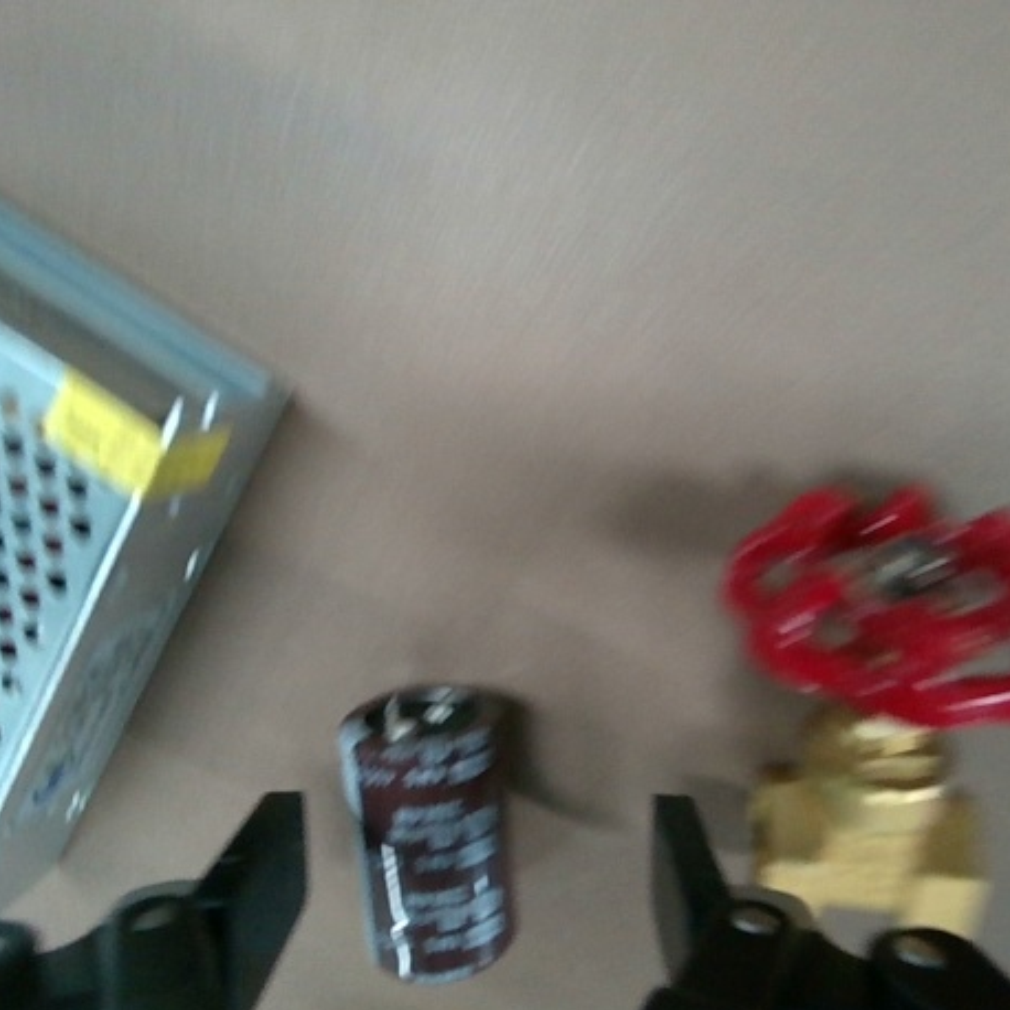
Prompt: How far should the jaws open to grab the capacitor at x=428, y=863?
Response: It's about 0.026 m across.

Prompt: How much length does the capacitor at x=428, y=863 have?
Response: Around 0.052 m, longest side.

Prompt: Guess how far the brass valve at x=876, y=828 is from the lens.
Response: Approximately 0.136 m.

